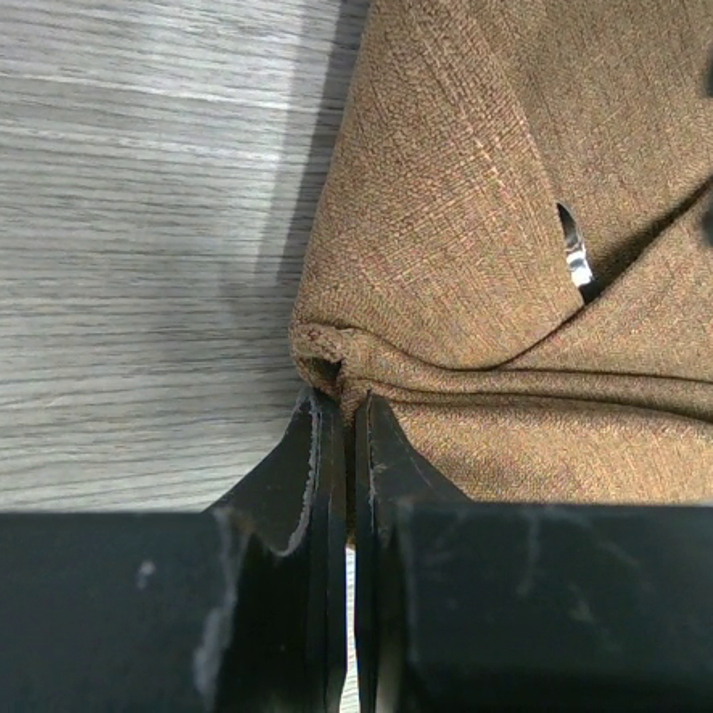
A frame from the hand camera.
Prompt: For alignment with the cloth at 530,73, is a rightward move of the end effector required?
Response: yes

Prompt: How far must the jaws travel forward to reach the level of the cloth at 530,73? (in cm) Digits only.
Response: 6.3

